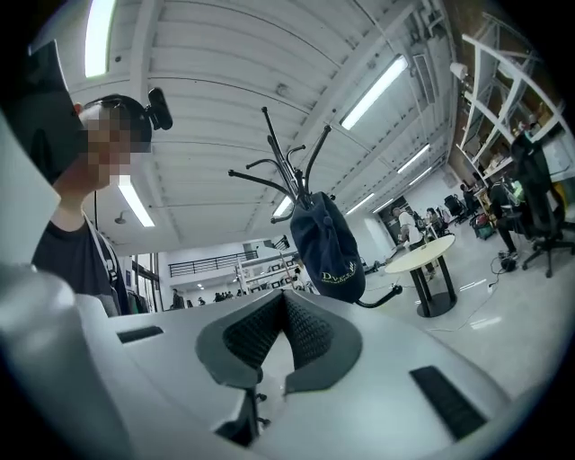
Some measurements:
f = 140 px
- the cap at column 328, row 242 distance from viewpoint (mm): 247
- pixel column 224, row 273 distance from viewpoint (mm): 6598
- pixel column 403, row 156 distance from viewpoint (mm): 3012
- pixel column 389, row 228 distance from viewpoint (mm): 5086
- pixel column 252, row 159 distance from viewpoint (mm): 1931
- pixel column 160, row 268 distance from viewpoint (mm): 5231
